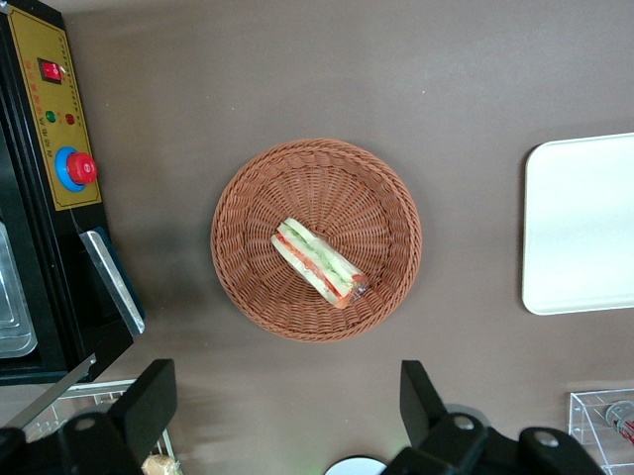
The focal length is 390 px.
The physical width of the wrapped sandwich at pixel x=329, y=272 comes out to 5.3 centimetres.
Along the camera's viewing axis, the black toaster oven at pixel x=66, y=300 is 47.5 centimetres out.
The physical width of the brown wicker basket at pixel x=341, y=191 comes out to 28.9 centimetres.
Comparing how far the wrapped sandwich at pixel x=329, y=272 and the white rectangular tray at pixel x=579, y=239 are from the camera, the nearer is the wrapped sandwich.
